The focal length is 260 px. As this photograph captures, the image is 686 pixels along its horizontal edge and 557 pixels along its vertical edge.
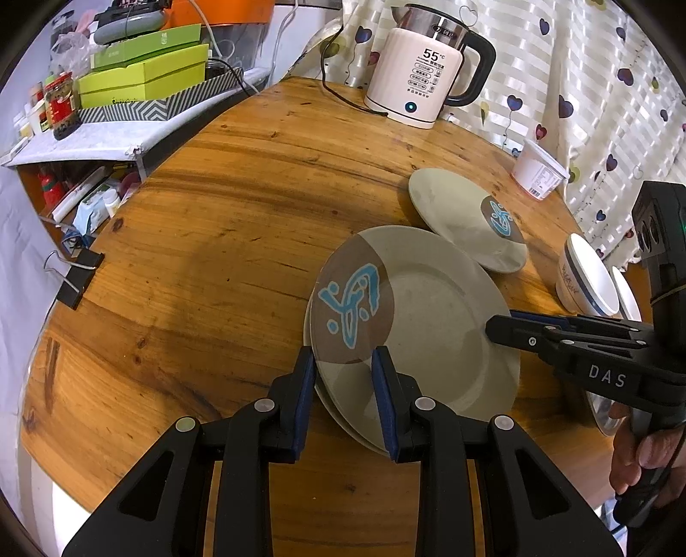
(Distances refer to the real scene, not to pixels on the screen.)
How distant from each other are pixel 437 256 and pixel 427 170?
14.5cm

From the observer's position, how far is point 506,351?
0.154 m

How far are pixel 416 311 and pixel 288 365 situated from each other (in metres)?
0.083

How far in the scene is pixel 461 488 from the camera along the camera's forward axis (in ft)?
0.139

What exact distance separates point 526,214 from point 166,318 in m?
0.475

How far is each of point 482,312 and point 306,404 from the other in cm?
14.3

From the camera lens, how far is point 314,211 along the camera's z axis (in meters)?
0.213

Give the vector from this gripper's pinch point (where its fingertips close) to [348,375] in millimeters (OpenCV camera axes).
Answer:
(4, 7, -10)

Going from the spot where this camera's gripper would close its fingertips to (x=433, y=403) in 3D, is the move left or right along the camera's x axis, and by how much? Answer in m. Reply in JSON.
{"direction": "right", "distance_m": 0.030}

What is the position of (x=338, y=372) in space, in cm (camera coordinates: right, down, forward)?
(-0.1, 4.0, 11.8)

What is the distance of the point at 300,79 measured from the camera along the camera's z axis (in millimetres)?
460

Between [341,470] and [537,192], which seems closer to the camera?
[341,470]

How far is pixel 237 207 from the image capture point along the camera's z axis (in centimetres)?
19.7

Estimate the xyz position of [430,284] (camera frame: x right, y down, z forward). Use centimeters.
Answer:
(6.0, -0.2, 17.0)

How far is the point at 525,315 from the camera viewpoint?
0.160m

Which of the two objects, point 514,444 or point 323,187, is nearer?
point 514,444

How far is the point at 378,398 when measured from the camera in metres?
0.095

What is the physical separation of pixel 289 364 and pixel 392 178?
0.741 ft

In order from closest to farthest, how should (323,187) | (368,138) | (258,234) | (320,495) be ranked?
(320,495) → (258,234) → (323,187) → (368,138)

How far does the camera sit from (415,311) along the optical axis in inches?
6.21

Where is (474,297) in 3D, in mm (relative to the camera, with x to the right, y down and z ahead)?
(97, 8, 173)

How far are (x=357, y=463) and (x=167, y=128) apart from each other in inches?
17.30

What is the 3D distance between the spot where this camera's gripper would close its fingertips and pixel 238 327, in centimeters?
6.4

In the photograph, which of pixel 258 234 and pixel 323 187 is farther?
pixel 323 187

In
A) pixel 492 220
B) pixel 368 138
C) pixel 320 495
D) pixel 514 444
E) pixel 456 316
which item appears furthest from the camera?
pixel 368 138

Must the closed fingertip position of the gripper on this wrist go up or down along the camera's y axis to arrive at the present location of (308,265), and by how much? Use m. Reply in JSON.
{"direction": "up", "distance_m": 0.050}

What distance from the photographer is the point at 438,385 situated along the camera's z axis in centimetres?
14.0
